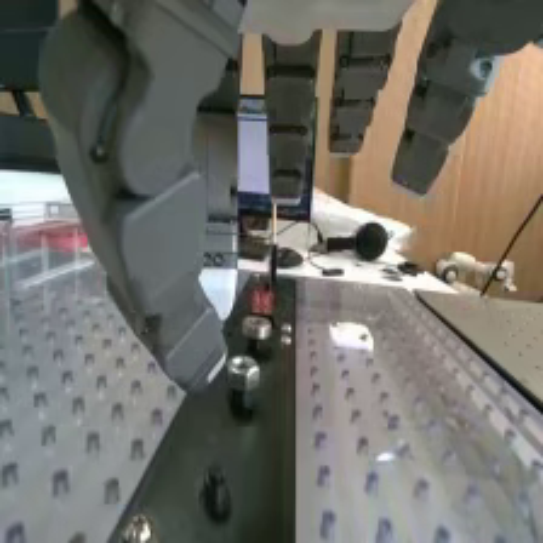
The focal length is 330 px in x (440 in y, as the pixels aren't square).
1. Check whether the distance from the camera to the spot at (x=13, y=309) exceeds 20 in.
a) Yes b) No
b
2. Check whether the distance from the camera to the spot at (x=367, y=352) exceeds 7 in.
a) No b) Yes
b
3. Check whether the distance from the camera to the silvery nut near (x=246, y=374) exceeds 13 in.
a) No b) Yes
a
